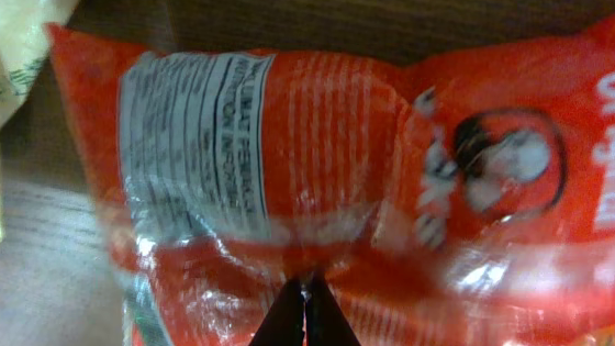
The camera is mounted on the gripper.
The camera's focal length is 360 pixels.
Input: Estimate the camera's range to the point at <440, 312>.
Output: 7.7 centimetres
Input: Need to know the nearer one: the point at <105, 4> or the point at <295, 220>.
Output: the point at <295, 220>
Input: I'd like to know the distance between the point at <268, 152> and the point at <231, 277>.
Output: 3.5 centimetres
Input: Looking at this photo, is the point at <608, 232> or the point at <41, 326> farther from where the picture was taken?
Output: the point at <41, 326>
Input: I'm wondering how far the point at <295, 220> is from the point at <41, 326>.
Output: 15.4 centimetres
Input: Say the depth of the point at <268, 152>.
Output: 7.0 centimetres
